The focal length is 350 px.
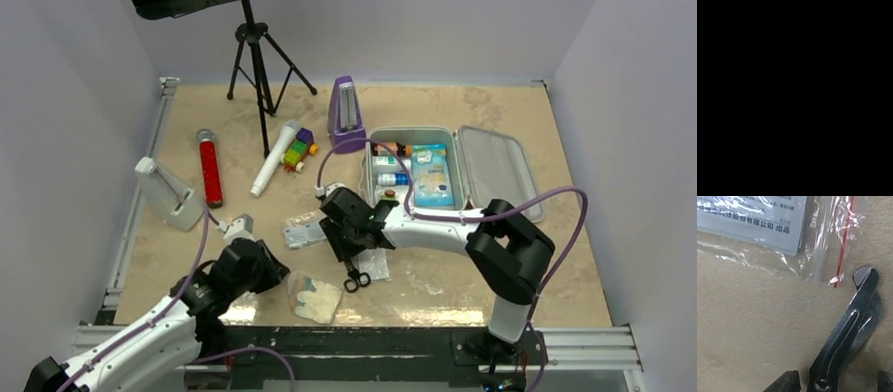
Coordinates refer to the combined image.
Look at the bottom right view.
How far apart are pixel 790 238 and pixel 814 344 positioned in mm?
47

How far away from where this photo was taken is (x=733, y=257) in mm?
147

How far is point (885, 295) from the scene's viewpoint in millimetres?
138

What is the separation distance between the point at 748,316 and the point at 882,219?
69 mm

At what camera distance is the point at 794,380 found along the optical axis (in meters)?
0.129

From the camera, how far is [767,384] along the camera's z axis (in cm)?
16.1

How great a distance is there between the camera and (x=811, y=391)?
0.504 feet

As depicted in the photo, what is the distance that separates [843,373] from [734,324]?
0.173 feet

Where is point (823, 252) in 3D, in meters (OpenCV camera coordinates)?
(0.011, -0.016, 0.137)

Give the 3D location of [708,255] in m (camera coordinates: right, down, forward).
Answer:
(-0.034, -0.015, 0.150)

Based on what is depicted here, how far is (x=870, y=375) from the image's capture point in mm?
149

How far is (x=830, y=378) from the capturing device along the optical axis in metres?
0.149

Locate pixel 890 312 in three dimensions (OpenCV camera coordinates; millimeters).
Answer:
(39, 7, 140)

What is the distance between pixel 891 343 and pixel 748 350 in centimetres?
6.4

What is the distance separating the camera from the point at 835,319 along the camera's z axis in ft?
0.478

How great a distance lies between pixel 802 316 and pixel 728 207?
51 mm

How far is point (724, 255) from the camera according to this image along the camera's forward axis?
0.485 ft

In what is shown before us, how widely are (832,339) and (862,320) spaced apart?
0.61 inches
